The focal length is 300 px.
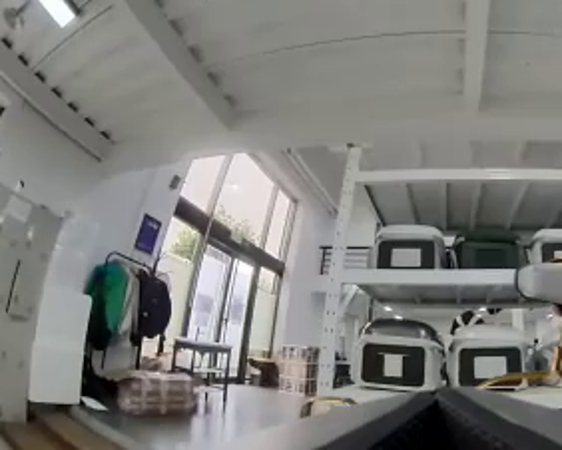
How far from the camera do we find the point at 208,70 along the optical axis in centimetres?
221.4

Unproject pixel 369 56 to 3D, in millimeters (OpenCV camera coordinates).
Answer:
(470, -1064, 1728)

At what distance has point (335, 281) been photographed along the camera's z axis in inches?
40.31

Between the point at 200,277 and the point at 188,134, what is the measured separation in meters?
2.091

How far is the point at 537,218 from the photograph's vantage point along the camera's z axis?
109.1 cm

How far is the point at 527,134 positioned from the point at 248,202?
4201 mm

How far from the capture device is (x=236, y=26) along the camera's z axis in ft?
5.951

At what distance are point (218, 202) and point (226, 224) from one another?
33.6 centimetres

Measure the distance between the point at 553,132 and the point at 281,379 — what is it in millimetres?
4368

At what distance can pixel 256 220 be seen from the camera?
5.267 meters

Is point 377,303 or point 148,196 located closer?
point 377,303

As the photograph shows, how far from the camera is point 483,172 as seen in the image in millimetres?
958

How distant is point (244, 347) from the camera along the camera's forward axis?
444.4 centimetres

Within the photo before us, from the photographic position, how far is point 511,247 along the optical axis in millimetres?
893

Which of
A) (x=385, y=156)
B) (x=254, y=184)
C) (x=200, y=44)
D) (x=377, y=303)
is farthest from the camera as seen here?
(x=254, y=184)

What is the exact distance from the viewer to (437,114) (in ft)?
5.731

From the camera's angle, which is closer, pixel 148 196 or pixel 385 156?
pixel 148 196

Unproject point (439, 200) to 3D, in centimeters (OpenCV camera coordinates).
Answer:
(68.3, -12.3, 120.8)

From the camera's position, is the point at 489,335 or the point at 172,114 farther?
the point at 172,114

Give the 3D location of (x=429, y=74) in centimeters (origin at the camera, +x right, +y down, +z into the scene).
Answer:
(86.0, -100.0, 167.2)

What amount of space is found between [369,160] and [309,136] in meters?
2.412

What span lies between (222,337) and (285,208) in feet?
8.250

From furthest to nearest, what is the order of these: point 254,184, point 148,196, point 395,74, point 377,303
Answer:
point 254,184
point 148,196
point 395,74
point 377,303
